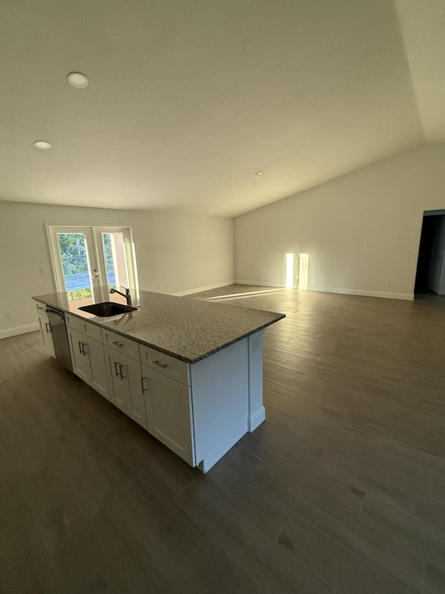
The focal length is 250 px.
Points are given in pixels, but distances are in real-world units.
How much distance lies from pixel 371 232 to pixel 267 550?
255 inches

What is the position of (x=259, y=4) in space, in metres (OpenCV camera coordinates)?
(0.26, -2.11, 1.85)

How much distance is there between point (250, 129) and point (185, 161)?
3.55 ft

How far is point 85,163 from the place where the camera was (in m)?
3.36

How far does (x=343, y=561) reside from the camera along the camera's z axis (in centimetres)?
116

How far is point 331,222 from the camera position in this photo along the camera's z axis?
21.6 feet

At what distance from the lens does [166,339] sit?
1572mm

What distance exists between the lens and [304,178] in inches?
232

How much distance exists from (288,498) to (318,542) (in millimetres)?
236

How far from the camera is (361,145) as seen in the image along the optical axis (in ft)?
15.5

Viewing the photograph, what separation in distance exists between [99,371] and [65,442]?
0.57 m

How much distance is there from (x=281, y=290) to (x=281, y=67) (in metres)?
5.45

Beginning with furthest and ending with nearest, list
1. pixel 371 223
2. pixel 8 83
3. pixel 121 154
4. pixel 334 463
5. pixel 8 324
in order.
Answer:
pixel 371 223 → pixel 8 324 → pixel 121 154 → pixel 8 83 → pixel 334 463

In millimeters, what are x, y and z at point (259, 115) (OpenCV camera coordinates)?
(461, -2242, 3155)

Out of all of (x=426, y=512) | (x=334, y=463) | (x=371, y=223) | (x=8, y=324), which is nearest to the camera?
(x=426, y=512)

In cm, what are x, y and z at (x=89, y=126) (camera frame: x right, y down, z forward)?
(-141, -181, 266)

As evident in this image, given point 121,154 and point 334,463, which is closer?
point 334,463

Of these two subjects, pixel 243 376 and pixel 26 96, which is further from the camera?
pixel 26 96

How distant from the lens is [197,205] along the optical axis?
20.6 ft

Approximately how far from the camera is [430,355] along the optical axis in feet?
10.3

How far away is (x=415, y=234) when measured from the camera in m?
5.59

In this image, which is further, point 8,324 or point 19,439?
point 8,324

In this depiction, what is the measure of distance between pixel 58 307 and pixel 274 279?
6.36m
